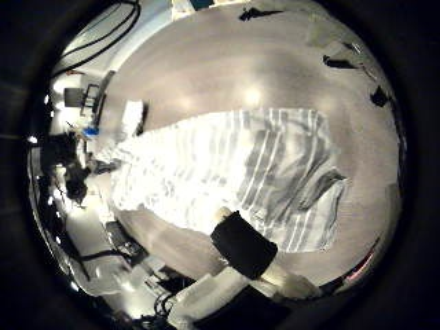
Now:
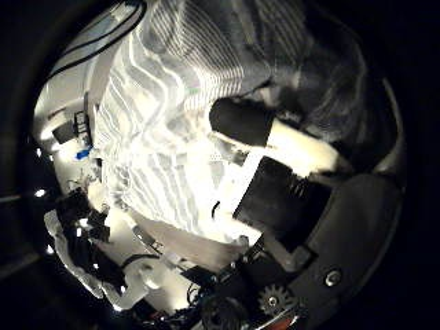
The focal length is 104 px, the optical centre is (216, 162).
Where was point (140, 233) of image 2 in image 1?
[114, 230]
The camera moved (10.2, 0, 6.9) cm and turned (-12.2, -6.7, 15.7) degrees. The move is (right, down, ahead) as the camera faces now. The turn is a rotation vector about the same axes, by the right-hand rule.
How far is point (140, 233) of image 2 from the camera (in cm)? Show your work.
Same point in image 1: (114, 230)
Lens distortion: too large to triangulate
Estimated depth ~ 120.0 cm
